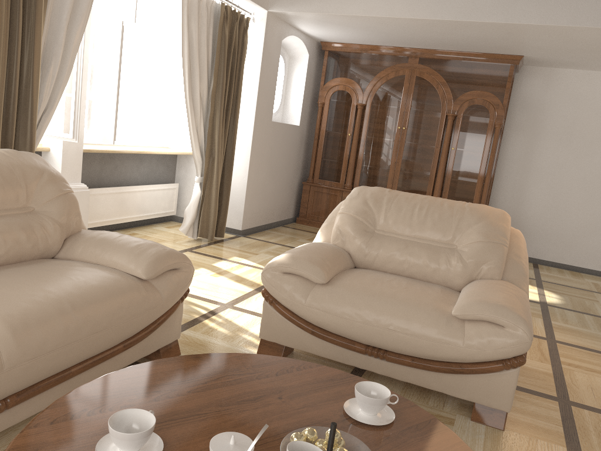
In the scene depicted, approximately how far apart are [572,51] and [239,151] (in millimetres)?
3446

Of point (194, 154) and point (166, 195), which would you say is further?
point (166, 195)

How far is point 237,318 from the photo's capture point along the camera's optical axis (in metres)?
3.19

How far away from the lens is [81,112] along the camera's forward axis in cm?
393

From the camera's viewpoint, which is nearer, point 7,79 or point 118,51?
point 7,79

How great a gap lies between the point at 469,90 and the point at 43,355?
5.38 metres

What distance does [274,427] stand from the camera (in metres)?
1.37

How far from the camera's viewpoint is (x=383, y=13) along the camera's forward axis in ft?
15.6

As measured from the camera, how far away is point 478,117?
589 cm

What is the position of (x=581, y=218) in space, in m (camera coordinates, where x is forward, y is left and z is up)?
(6.11, -3.30, 0.08)

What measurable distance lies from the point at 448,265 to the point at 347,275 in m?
0.56

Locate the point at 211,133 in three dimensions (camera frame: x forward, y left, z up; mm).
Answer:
(4866, 831, 864)

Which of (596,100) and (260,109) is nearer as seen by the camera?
(260,109)

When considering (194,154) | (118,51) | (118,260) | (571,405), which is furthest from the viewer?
(194,154)

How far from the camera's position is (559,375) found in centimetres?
300

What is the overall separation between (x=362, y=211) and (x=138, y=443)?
6.89 feet

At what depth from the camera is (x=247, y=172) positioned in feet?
17.9

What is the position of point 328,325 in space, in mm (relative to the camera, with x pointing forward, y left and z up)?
(2523, -138, -482)

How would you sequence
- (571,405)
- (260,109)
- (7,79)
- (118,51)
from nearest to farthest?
(571,405) → (7,79) → (118,51) → (260,109)

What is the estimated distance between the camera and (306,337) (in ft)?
8.62

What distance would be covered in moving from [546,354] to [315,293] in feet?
5.67

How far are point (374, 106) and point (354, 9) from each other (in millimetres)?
1627

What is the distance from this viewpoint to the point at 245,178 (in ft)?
18.0
